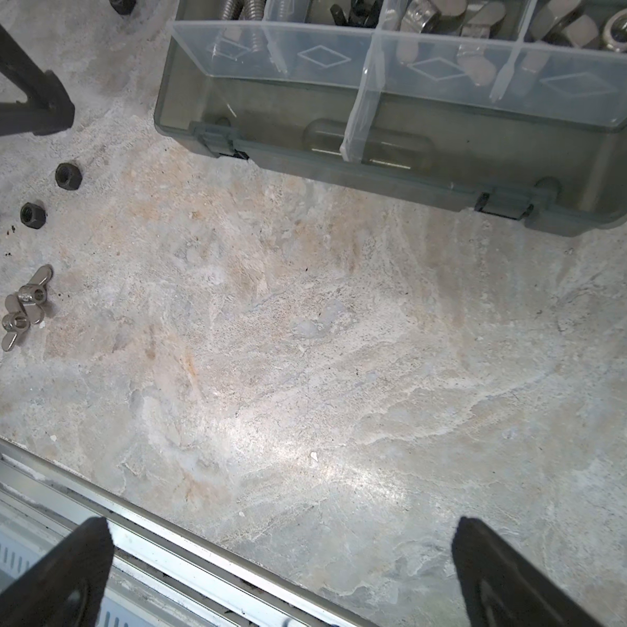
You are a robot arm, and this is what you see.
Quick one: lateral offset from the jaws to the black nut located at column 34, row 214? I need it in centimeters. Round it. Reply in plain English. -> For the fingers to line up with the black nut located at column 34, row 214, the hand should shift 24 centimeters left.
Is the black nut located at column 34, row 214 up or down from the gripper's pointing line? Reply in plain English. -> For pointing at the black nut located at column 34, row 214, the required vertical shift in the end effector's frame is up.
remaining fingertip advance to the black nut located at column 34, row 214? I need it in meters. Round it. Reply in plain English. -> Along the gripper's pointing direction, the black nut located at column 34, row 214 lies ahead of the fingertips by 0.30 meters.
